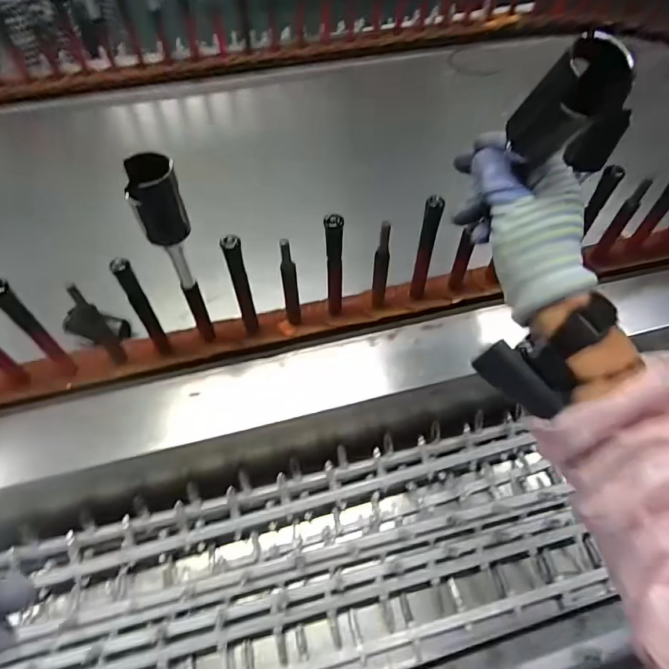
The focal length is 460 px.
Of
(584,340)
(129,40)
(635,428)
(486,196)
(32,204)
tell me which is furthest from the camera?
(32,204)

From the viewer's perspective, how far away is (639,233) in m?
0.59

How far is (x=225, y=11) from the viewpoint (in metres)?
0.87

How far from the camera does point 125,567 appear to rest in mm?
556

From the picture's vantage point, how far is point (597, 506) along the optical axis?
0.947ft

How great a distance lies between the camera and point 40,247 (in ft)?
3.63

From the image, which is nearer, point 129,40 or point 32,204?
point 129,40

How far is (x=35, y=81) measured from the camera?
2.825ft

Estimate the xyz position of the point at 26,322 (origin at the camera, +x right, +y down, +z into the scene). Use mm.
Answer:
(-295, -12, 438)

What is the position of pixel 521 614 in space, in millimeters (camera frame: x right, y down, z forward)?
(226, 339, 554)

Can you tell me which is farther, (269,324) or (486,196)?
(269,324)

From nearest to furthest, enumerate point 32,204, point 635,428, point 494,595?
1. point 635,428
2. point 494,595
3. point 32,204

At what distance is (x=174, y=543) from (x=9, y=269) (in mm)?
862

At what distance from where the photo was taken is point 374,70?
968 millimetres

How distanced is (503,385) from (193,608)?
0.47 metres

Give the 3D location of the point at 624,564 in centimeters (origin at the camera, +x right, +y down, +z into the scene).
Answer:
(17.5, 13.9, 27.5)

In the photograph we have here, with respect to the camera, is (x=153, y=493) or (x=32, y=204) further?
(x=32, y=204)

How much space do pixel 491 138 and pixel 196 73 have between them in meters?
0.81

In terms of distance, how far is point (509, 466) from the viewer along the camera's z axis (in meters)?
0.64

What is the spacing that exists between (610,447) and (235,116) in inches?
38.60

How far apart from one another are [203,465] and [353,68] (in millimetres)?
847

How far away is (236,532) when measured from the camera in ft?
1.89

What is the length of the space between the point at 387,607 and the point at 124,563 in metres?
0.32
